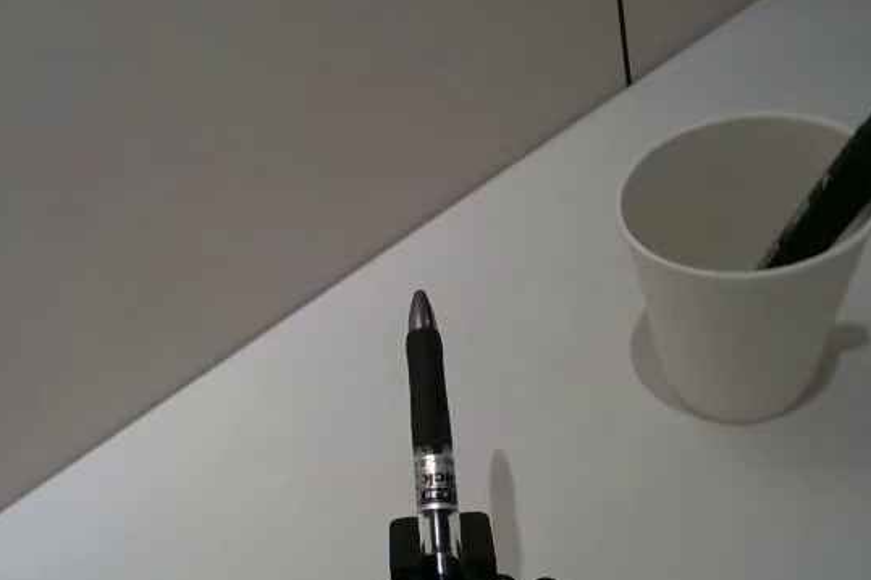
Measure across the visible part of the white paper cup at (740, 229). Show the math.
True size ~ 12.6 cm
Edge pixels: (672, 385), (791, 116)
Size in the image = sqrt((791 - 672)**2 + (385 - 116)**2) = 294 px
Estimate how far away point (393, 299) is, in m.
0.433
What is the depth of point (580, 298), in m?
0.386
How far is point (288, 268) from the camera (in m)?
0.467
